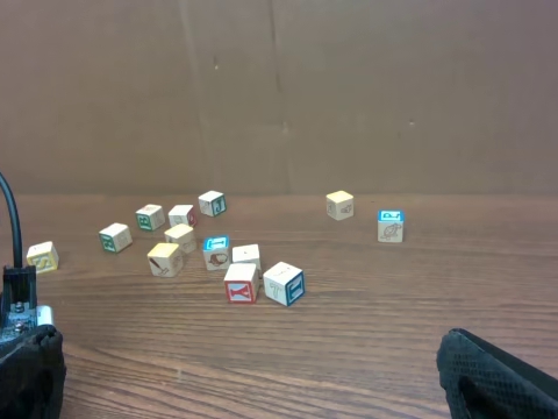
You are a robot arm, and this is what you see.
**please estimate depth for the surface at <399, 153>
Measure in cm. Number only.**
58.4

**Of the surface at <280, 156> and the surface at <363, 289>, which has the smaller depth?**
surface at <363, 289>

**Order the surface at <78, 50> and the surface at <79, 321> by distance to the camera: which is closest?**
surface at <79, 321>

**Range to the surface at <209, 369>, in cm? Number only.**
32.5

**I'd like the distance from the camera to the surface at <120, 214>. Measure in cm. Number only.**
64.9

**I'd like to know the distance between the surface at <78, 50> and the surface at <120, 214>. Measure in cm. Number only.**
30.4

